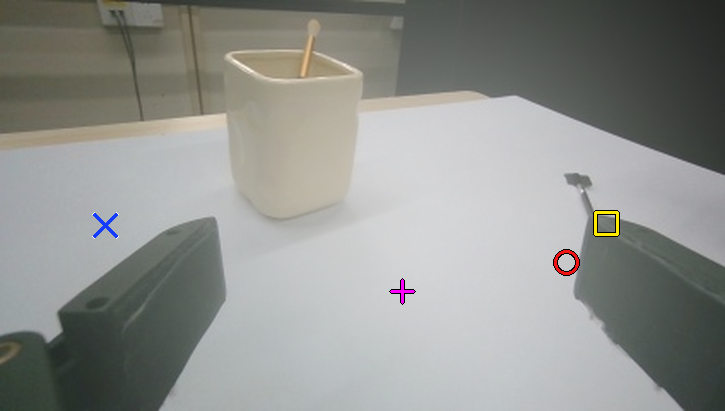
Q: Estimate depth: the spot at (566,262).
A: 291mm
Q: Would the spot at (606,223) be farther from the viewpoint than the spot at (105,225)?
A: no
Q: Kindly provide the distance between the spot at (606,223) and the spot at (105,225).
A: 301mm
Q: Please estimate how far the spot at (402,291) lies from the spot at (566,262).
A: 143mm
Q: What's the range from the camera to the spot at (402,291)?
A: 244mm
